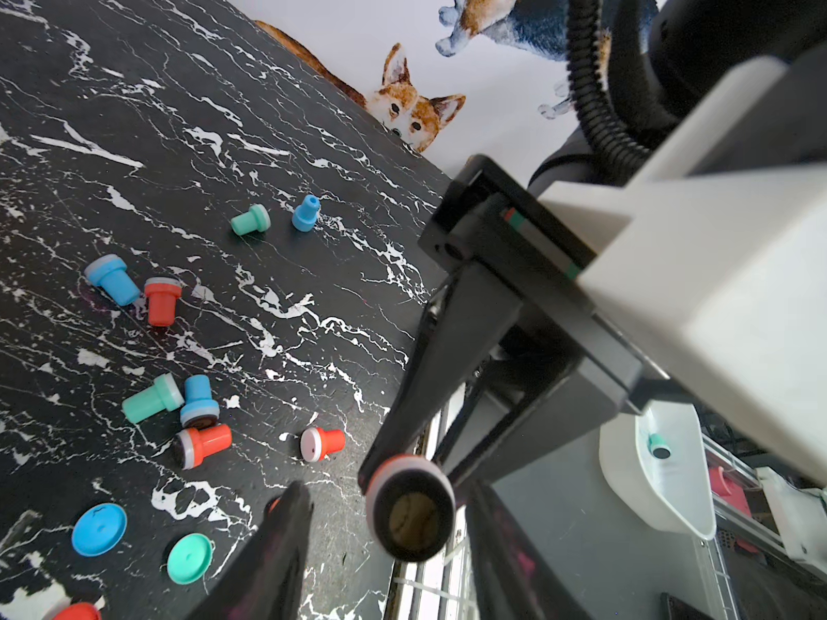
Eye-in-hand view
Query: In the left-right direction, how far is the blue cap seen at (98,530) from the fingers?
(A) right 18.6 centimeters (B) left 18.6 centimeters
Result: B
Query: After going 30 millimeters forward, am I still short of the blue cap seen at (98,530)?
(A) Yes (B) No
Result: A
